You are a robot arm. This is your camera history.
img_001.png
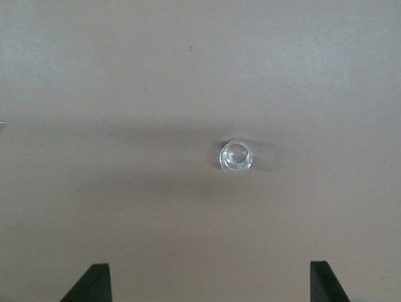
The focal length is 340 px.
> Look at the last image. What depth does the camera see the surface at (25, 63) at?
Close to 61.6 cm.
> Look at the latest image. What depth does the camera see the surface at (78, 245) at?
Around 66.6 cm.
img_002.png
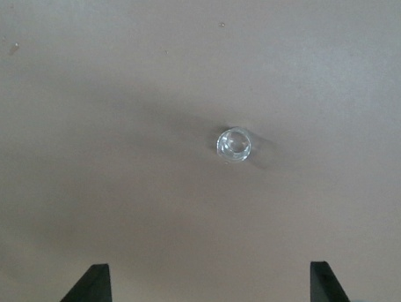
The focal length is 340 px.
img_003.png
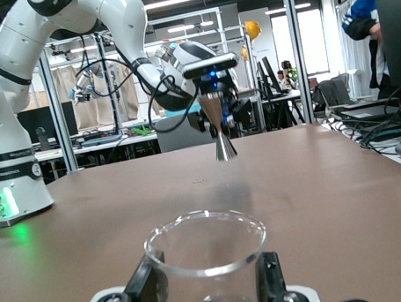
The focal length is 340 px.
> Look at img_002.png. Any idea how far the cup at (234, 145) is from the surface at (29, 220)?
It's about 42.6 cm.
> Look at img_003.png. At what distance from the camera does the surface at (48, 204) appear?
It's roughly 105.5 cm from the lens.
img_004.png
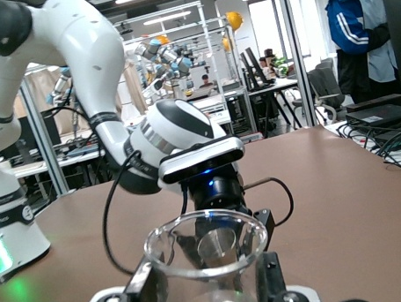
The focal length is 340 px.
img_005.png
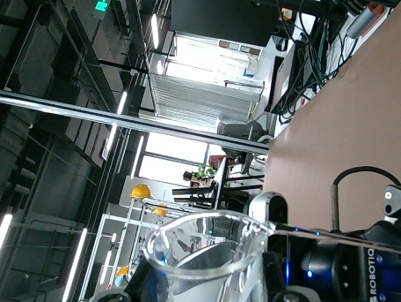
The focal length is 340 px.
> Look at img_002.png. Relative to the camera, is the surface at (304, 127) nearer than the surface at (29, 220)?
yes
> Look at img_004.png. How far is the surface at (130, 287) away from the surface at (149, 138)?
Approximately 39.2 cm.
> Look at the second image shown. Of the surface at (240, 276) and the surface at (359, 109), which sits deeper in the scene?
It's the surface at (240, 276).
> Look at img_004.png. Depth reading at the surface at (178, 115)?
That's 49.9 cm.
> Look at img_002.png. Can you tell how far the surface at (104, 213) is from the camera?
64.7 cm or so.
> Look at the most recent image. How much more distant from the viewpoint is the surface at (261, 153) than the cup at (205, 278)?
About 127.6 cm further away.
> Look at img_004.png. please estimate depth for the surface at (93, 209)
The camera is 124.5 cm from the surface at (93, 209).
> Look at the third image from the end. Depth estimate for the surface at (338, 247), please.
Estimated at 46.2 cm.
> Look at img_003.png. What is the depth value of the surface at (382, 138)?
99.2 cm from the camera.
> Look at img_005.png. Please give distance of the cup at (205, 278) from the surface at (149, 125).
~129.3 cm
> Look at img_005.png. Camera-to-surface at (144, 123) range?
Approximately 140.1 cm.
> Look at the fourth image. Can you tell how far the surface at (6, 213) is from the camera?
Roughly 87.3 cm.
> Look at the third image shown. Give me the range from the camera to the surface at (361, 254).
Looks like 43.0 cm.
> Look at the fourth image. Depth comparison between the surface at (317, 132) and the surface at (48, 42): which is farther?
The surface at (317, 132) is the more distant one.
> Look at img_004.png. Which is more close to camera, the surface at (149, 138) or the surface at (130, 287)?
Should be the surface at (130, 287).
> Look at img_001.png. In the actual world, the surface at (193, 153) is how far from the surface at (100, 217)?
The distance is about 21.6 cm.
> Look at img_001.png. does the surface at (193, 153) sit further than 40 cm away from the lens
yes
